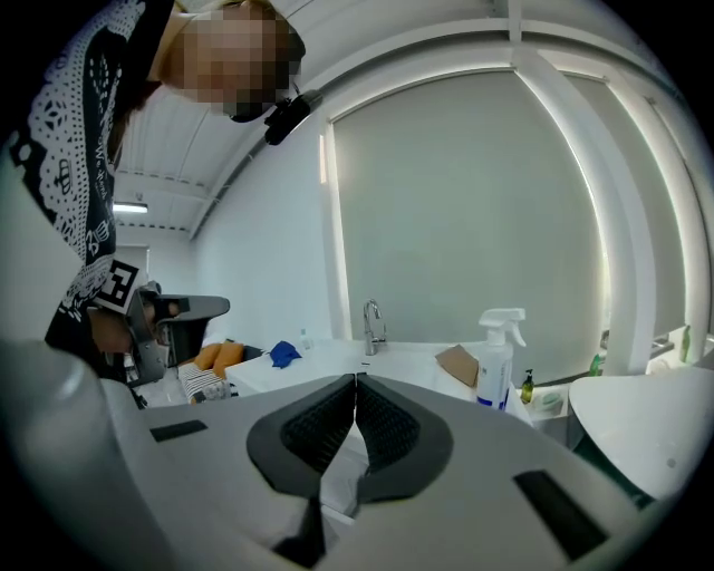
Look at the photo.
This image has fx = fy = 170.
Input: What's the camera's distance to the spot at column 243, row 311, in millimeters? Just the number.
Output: 1436
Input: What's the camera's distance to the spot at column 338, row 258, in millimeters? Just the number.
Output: 1035
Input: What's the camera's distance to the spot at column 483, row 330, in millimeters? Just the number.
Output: 703
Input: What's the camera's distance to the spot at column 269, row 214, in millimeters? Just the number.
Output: 1172
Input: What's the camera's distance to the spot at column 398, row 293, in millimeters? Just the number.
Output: 899
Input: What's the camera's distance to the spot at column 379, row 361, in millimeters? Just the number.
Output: 684
